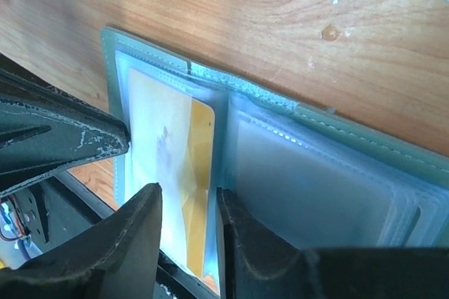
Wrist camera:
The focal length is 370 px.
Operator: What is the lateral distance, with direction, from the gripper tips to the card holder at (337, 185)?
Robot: Right 4.6cm.
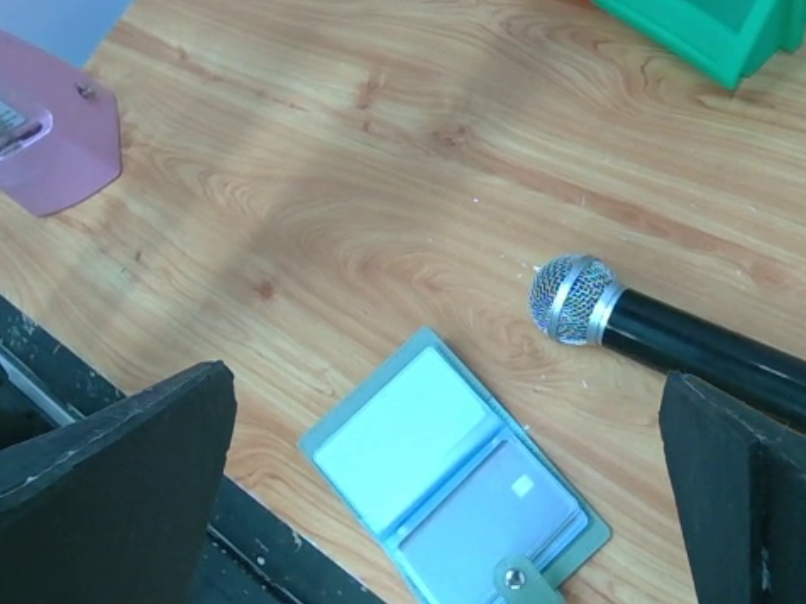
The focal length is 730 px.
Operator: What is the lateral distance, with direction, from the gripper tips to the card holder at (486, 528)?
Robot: Right 1.4cm.
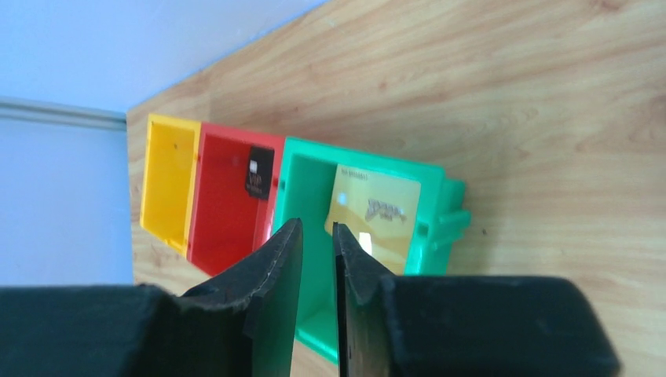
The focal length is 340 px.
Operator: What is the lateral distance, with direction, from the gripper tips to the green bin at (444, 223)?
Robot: Right 7.1cm.
